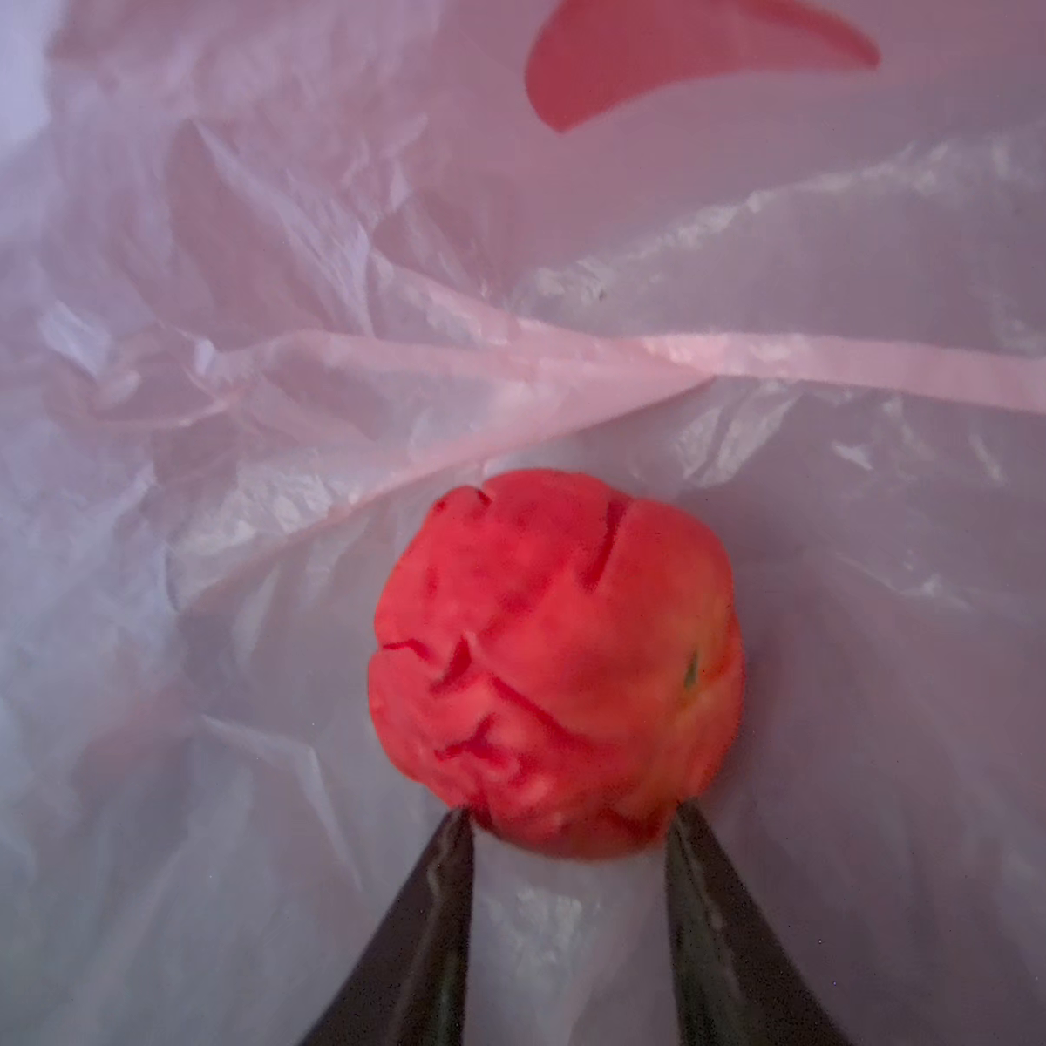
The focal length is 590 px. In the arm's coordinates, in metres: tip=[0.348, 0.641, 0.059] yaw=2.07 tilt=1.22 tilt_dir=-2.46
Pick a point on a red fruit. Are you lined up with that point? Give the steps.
Red fruit: pixel (554, 661)
Where the gripper would land if lowered vertically: (554, 844)
Gap right in the picture ≈ 0.012 m
Gap up in the picture ≈ 0.017 m
Picture right, in the arm's axes = (cos(yaw), sin(yaw)) = (cos(2.07), sin(2.07)) = (-0.479, 0.878)
Picture up, in the arm's axes = (-sin(yaw), cos(yaw)) = (-0.878, -0.479)
Move = gap right × picture right + gap up × picture up = 0.012 × (-0.479, 0.878) + 0.017 × (-0.878, -0.479) = (-0.021, 0.002) m
Goal = tip + move = (0.348, 0.641) + (-0.021, 0.002) = (0.327, 0.643) m
Distance to move = √((-0.021)² + 0.002²) = 0.021 m
Lined up (within 0.02 m)? 0.021 ≥ 0.02, so no
